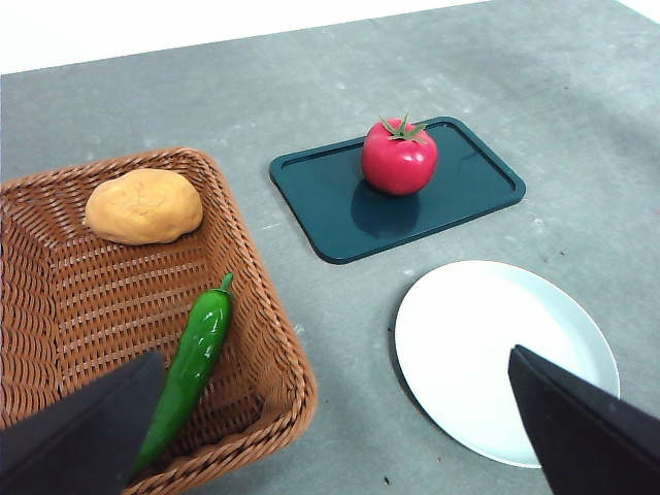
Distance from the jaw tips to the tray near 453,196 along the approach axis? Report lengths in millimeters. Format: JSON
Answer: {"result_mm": 418}
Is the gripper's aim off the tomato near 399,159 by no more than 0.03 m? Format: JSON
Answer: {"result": false}
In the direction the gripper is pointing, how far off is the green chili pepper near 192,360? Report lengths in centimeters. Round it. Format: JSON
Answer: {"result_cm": 18}
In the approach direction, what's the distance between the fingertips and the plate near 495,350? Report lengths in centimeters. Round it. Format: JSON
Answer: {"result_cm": 25}
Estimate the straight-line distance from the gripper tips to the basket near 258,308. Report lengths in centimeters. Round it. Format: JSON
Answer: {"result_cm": 24}
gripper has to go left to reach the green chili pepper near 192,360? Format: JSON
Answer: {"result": true}
